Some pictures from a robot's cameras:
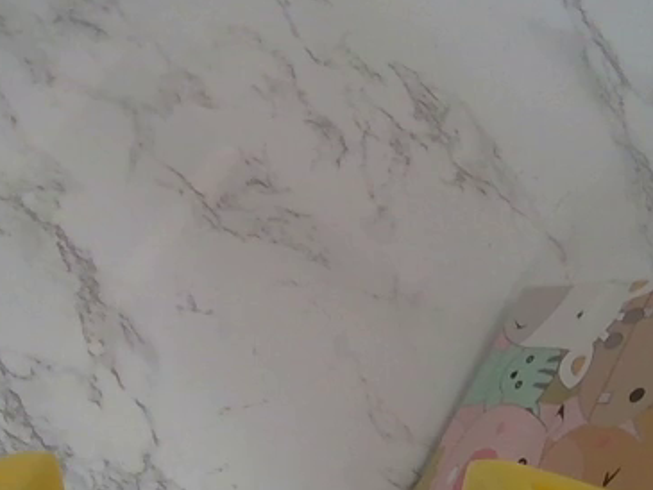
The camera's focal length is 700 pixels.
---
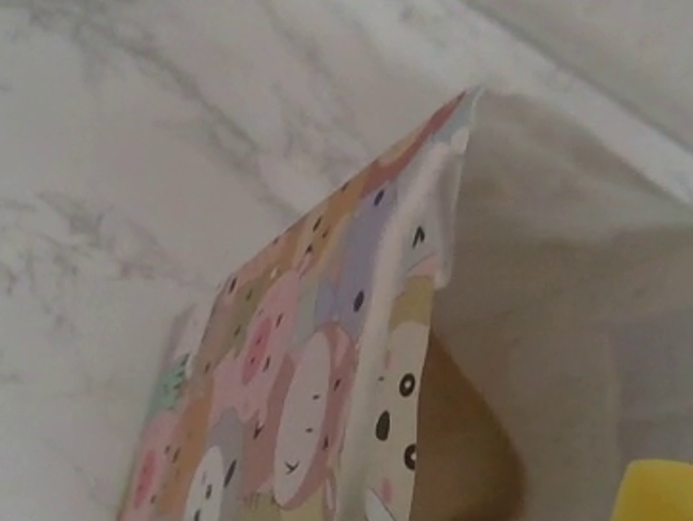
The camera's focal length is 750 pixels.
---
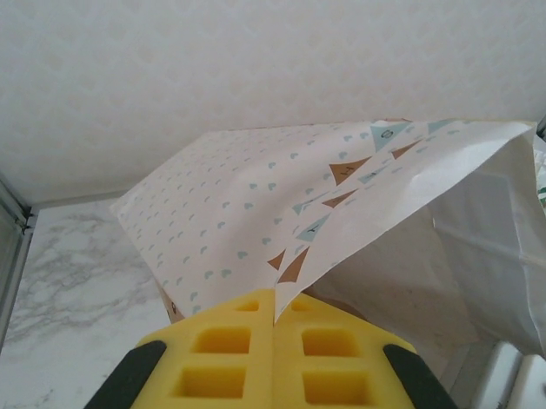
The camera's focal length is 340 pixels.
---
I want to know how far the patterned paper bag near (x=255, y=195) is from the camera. Approx. 5.7 in
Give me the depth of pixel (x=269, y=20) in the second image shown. Approx. 21.2 in
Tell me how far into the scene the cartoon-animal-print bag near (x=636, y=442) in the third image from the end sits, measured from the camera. Approx. 9.0 in
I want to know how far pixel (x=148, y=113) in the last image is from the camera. Approx. 22.3 in
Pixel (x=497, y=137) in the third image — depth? Approx. 3.4 in
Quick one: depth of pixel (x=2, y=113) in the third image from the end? Approx. 10.5 in
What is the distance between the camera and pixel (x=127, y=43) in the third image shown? Approx. 18.7 in
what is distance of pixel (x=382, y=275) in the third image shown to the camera Approx. 6.7 in
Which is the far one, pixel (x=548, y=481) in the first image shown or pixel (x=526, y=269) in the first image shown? Pixel (x=526, y=269) in the first image shown
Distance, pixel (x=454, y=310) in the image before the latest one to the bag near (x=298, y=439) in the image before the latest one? Approx. 5.7 in
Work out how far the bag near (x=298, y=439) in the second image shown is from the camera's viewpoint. Approx. 7.3 in
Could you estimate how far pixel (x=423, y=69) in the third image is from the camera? Approx. 24.6 in
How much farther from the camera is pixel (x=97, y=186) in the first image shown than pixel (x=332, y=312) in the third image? 7.9 in
